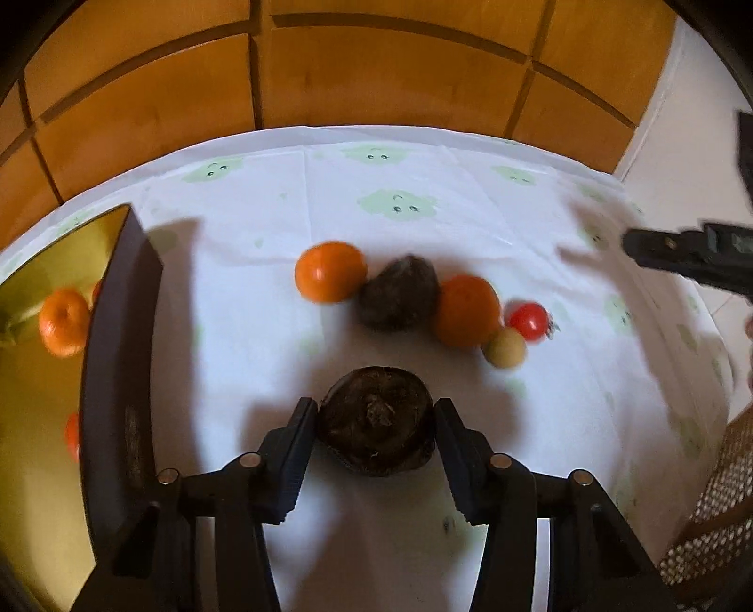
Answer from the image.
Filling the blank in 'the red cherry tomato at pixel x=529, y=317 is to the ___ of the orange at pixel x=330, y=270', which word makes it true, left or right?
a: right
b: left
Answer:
a
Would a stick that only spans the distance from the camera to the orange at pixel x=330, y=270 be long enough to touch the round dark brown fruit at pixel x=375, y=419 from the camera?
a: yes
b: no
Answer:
a
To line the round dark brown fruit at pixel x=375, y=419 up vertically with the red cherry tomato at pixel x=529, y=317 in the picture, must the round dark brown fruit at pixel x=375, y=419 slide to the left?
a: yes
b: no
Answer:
b
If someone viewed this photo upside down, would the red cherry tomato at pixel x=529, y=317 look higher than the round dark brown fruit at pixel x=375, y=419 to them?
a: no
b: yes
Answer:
a
